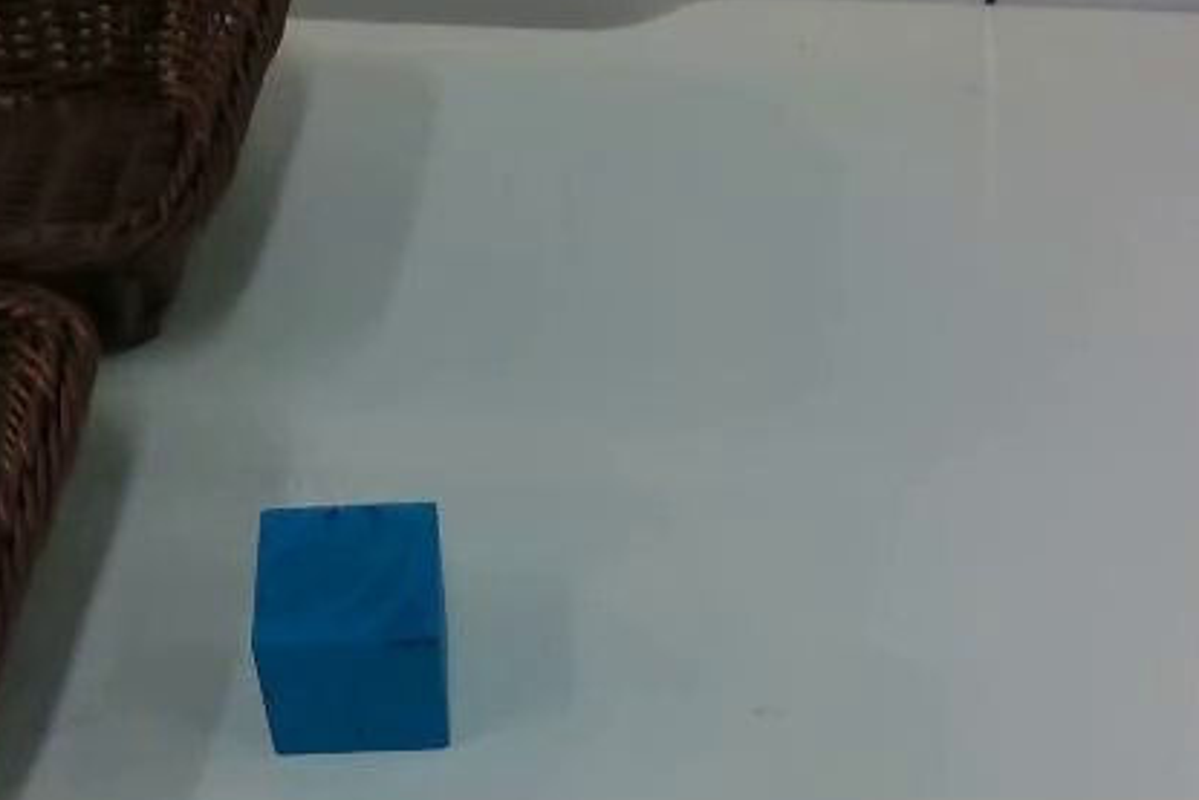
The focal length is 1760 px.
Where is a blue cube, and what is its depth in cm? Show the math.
Position in the image: (351, 576)
Edges: (344, 506), (353, 748)
Size in pixels = √((353 - 344)² + (748 - 506)²) = 242 px
Physical size ≈ 6.6 cm
Depth = focal length × physical size / size in pixels = 1760 × 6.6 / 242 = 48.0 cm
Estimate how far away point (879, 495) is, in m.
0.538
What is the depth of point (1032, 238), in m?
0.612
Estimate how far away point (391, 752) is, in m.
0.486
